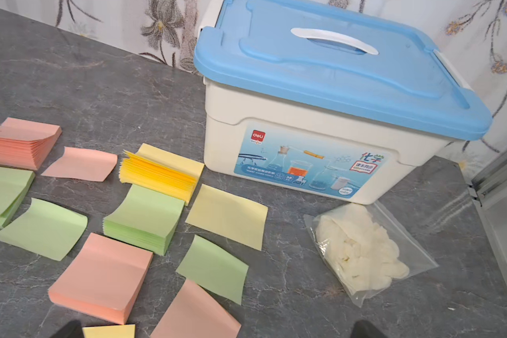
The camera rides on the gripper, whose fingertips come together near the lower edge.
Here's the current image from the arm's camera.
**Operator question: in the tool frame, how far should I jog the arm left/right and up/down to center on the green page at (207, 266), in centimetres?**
1.2 left; 14.7 down

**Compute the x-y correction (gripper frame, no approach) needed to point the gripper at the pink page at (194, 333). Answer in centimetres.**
2.4 left; 17.3 down

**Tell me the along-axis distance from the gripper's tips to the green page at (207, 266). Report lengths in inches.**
7.5

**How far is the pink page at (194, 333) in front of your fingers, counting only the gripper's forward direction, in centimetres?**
12.6

